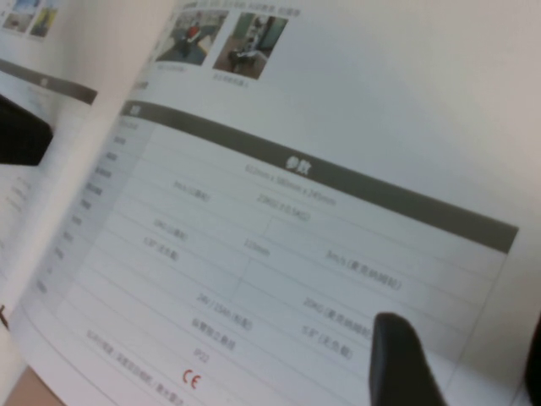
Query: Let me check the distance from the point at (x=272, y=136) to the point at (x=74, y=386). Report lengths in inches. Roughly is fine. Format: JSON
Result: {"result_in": 5}
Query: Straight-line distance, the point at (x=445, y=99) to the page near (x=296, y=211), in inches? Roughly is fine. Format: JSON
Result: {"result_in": 2}
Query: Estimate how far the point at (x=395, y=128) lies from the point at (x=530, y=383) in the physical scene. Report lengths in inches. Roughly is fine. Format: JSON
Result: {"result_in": 3}
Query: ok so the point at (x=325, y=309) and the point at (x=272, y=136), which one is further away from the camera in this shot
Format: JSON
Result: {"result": "point at (x=272, y=136)"}
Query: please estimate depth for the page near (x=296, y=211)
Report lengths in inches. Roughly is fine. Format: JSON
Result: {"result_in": 7}
